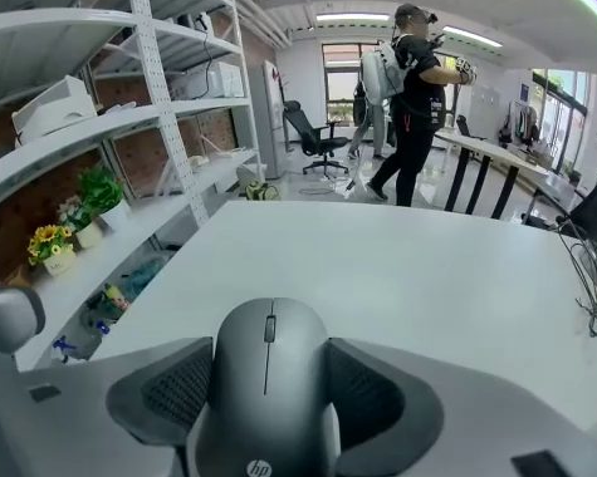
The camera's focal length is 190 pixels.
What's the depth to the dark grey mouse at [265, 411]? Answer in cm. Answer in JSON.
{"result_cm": 6.4}

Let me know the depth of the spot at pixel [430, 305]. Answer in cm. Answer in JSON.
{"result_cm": 14.6}

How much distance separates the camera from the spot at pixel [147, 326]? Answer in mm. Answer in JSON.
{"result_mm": 132}

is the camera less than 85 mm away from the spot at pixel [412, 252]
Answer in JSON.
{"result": false}

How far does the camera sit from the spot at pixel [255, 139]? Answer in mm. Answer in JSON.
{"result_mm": 1571}

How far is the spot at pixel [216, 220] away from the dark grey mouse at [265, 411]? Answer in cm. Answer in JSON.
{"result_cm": 25.6}

